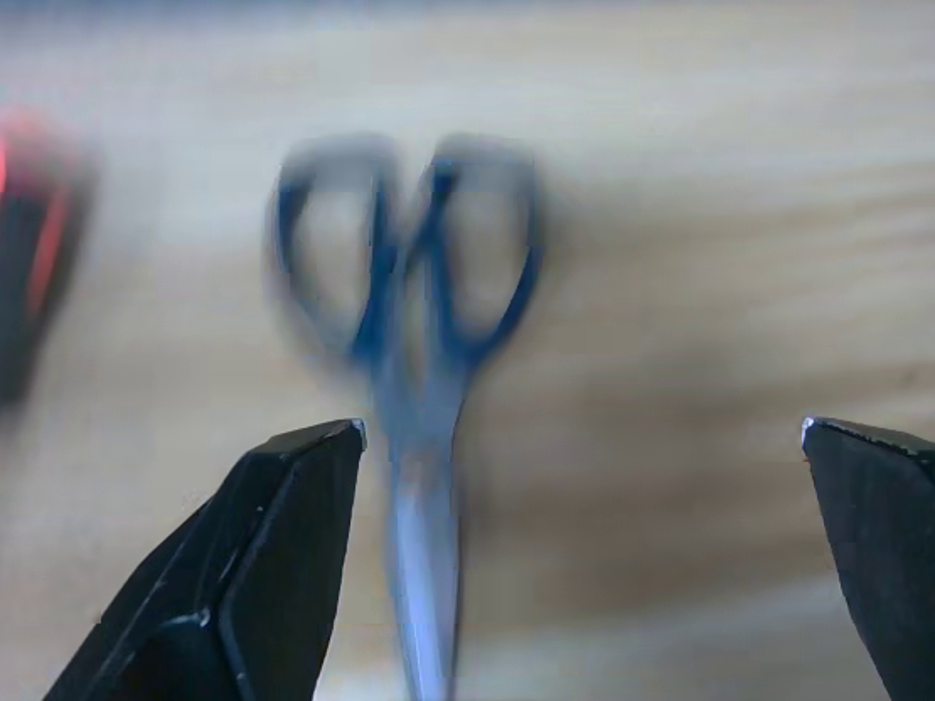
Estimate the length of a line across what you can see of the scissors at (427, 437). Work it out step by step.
Actual span ≈ 13.0 cm
Opposite edges: (407, 234), (453, 692)
Apparent span = √((453 − 407)² + (692 − 234)²) = 460 px
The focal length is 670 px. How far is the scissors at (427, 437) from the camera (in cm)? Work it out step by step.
Depth = focal length × actual span ÷ apparent span = 670 × 13.0 ÷ 460 = 18.9 cm
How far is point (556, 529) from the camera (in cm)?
17.5
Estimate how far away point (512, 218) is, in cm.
21.1
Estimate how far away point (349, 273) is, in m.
0.198
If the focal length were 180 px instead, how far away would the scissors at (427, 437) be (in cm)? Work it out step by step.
Depth = focal length × actual span ÷ apparent span = 180 × 13.0 ÷ 460 = 5.1 cm
